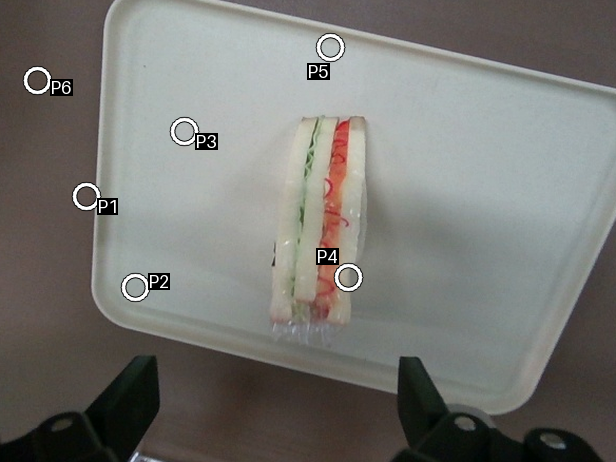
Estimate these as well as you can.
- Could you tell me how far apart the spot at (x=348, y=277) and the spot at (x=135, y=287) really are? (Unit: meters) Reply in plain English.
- About 0.21 m apart.
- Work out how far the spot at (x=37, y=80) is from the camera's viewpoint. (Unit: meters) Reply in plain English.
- Approximately 0.31 m.
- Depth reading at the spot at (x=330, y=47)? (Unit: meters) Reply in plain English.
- 0.28 m or so.
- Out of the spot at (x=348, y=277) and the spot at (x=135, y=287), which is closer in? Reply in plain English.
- The spot at (x=348, y=277) is in front.
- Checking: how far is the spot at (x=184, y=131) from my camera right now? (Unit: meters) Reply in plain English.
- About 0.31 m from the camera.
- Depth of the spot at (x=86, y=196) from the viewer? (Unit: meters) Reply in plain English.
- It's about 0.34 m away.
